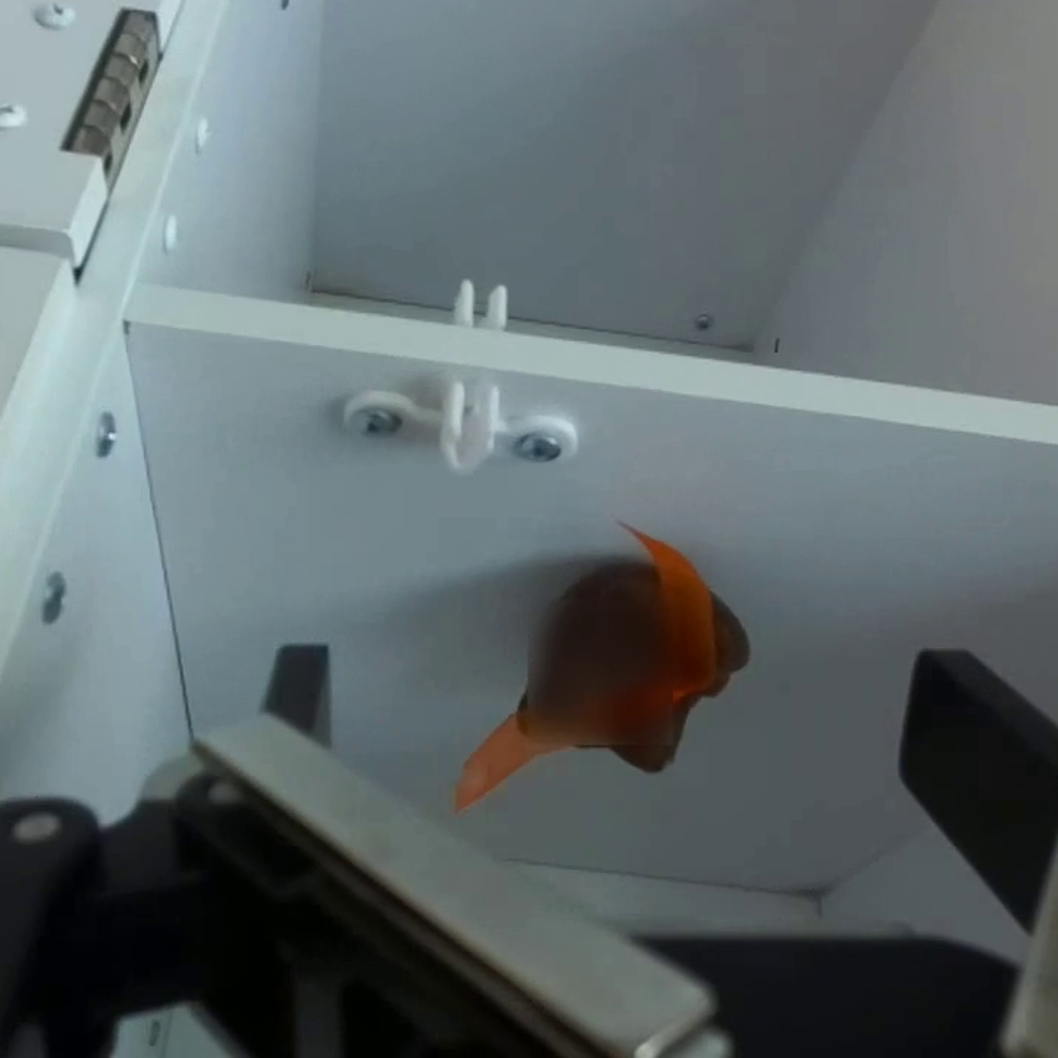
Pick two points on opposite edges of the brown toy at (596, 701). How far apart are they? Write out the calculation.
Actual size: about 3.7 cm
Opposite edges: (533, 653), (672, 759)
Size in pixels = sqrt((672 - 533)^2 + (759 - 653)^2) = 175 px
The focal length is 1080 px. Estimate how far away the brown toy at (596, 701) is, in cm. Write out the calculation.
Depth = focal length * actual size / size in pixels = 1080 * 3.7 / 175 = 22.8 cm
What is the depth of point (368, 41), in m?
0.455
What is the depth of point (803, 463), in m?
0.201
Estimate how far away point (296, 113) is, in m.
0.399
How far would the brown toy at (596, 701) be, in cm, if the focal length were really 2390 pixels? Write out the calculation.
Depth = focal length * actual size / size in pixels = 2390 * 3.7 / 175 = 50.5 cm
